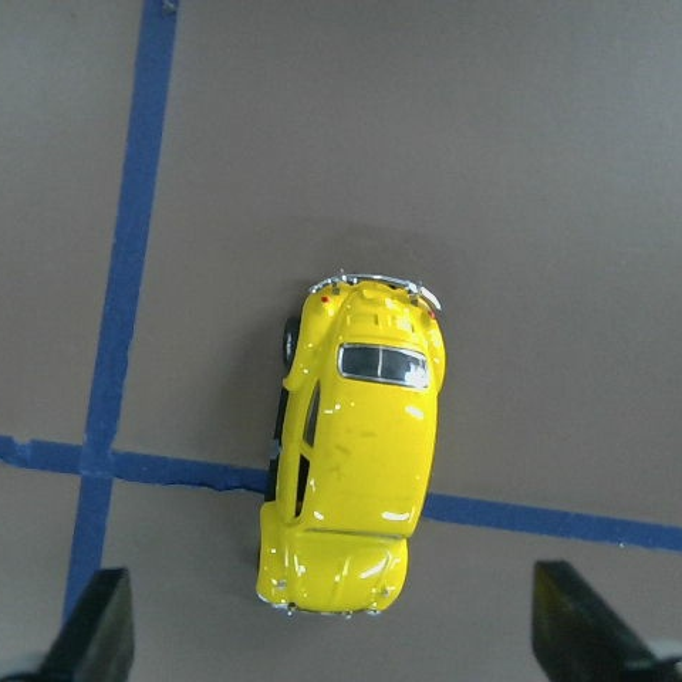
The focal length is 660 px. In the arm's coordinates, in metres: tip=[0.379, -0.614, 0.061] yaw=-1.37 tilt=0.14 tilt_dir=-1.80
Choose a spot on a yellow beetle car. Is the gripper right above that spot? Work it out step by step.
Yellow beetle car: pixel (363, 348)
Where the gripper would land: (307, 529)
Error right in the image: about 0.017 m
Error up in the image: about 0.052 m
Image right, in the arm's axes = (cos(yaw), sin(yaw)) = (cos(-1.37), sin(-1.37)) = (0.199, -0.980)
Image up, in the arm's axes = (-sin(yaw), cos(yaw)) = (0.980, 0.199)
Move = error right * image right + error up * image up = 0.017 * (0.199, -0.980) + 0.052 * (0.980, 0.199) = (0.054, -0.006) m
New position = tip + move = (0.379, -0.614) + (0.054, -0.006) = (0.433, -0.620) m
Length of the move = sqrt(0.054^2 + (-0.006)^2) = 0.054 m
Lined up (within 0.02 m)? 0.054 >= 0.02, so no
